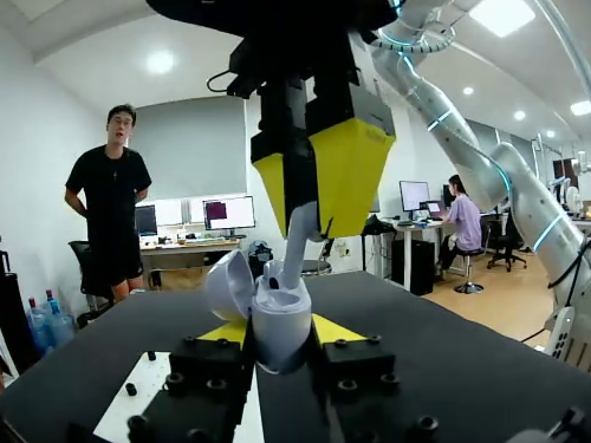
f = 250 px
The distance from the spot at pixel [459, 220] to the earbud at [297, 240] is 8.6 ft.
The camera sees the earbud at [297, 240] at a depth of 0.3 ft.
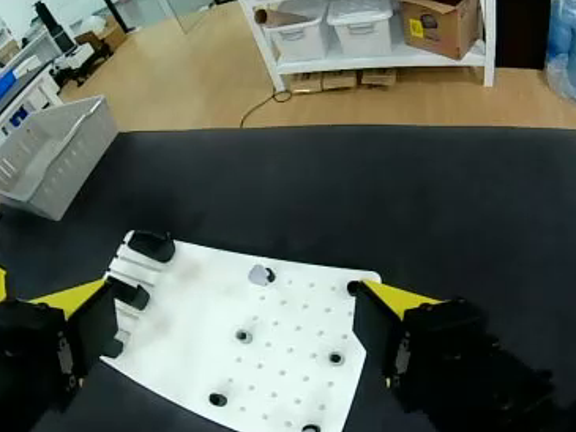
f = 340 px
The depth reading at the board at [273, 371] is 0.8 ft.
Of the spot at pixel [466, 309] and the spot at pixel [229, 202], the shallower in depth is the spot at pixel [466, 309].
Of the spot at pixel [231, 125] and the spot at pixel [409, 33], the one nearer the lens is the spot at pixel [409, 33].
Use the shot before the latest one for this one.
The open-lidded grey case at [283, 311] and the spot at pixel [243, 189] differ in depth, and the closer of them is the open-lidded grey case at [283, 311].
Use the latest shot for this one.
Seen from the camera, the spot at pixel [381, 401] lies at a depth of 0.7 ft.
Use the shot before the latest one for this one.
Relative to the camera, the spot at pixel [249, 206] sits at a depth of 8.7 ft.
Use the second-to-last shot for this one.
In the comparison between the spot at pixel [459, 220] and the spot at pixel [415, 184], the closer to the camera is the spot at pixel [459, 220].
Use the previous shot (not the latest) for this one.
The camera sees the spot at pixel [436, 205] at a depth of 8.6 ft.
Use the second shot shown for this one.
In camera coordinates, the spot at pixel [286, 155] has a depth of 1.3 ft.
